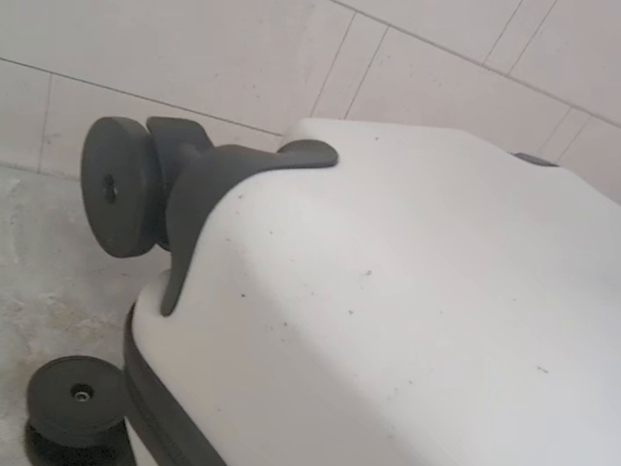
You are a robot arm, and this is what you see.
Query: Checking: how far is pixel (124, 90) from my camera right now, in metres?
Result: 0.532 metres
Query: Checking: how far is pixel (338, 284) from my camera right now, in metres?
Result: 0.168 metres
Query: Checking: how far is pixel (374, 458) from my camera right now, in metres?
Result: 0.143 metres
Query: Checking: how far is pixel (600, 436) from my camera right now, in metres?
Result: 0.144 metres
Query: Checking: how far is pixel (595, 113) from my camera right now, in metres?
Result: 0.721 metres
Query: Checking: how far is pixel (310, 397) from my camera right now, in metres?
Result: 0.159 metres
